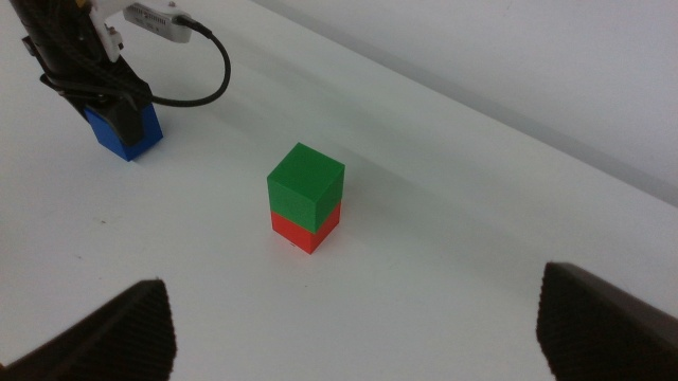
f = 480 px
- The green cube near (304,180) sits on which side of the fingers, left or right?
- Left
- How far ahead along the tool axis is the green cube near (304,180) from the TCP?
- 298mm
